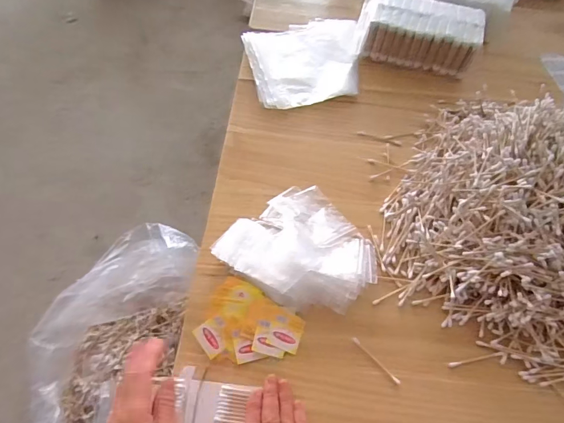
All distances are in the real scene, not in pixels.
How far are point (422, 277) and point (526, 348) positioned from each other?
0.13m

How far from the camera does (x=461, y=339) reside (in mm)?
473

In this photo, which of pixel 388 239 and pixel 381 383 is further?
pixel 388 239

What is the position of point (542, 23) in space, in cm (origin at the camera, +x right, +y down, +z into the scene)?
(47.3, -34.2, 73.6)

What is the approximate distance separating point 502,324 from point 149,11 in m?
1.50

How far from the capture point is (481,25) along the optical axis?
66.9cm

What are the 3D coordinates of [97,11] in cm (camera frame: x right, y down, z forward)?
(-67.5, -73.1, 148.0)

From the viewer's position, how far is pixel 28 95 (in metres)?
1.22

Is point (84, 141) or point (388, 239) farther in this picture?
point (84, 141)

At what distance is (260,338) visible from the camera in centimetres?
45.8

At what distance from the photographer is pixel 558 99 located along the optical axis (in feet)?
2.21

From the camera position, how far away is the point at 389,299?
0.49 m

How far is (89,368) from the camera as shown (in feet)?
2.55

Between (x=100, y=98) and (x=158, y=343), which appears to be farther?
(x=100, y=98)

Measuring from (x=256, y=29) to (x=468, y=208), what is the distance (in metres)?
0.50

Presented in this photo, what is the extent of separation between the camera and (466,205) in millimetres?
504

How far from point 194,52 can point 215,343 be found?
1123 mm

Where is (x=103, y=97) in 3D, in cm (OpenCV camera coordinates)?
(-54.1, -34.7, 122.8)

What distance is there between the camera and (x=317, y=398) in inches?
17.62

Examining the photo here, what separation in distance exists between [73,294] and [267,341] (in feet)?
1.70

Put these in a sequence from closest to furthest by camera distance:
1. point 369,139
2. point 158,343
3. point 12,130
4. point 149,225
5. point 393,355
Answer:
point 158,343 < point 393,355 < point 369,139 < point 149,225 < point 12,130

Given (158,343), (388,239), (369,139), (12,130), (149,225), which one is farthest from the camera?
(12,130)

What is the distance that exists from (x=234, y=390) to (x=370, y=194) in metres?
0.31
